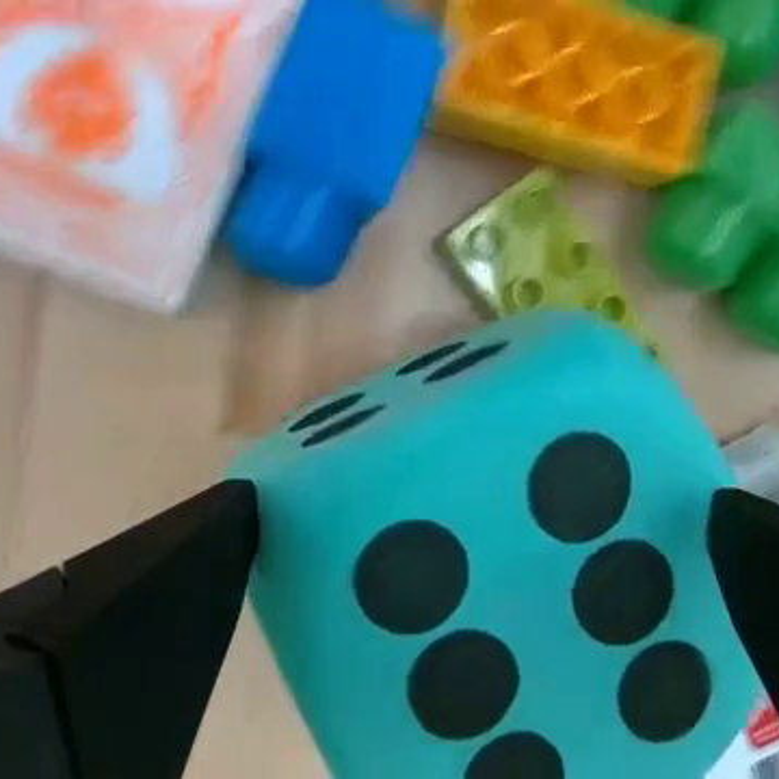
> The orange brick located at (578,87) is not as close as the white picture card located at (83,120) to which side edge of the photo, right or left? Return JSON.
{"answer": "left"}
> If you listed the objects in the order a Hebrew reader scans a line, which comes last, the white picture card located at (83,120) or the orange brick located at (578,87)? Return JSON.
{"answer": "the white picture card"}
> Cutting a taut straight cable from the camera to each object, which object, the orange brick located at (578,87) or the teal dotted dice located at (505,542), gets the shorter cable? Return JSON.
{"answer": "the teal dotted dice"}
